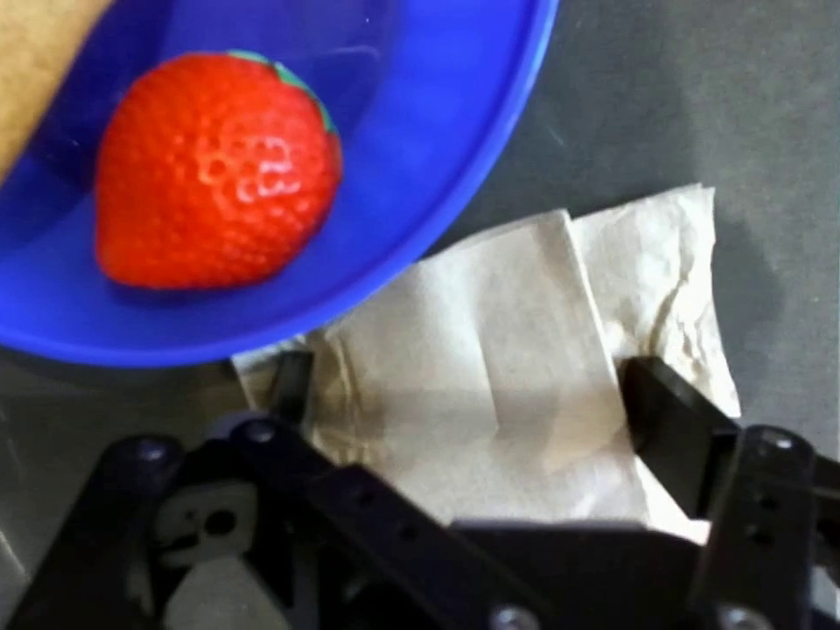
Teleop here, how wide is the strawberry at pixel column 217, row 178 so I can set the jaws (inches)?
1.7 inches

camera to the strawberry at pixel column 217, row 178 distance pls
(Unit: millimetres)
103 millimetres

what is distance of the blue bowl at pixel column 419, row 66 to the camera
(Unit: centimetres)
13.1 centimetres

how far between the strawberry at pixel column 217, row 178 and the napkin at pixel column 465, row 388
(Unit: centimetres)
8.4 centimetres

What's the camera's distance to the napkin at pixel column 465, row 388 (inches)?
6.2 inches

